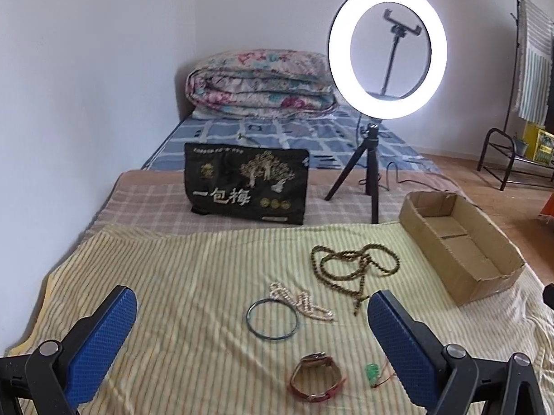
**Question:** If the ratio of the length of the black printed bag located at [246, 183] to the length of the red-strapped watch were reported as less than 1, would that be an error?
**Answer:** Yes

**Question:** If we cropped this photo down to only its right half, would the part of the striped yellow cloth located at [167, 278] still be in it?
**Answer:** No

